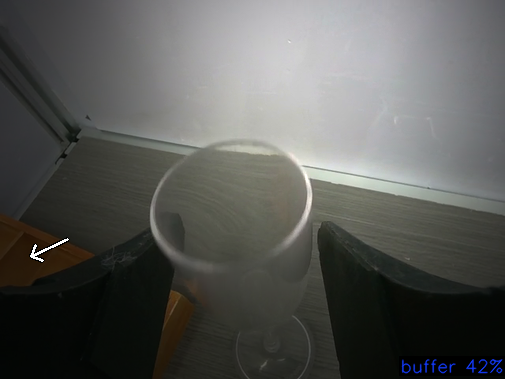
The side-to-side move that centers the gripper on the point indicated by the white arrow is 22 cm left.
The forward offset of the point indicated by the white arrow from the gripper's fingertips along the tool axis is 6 cm.
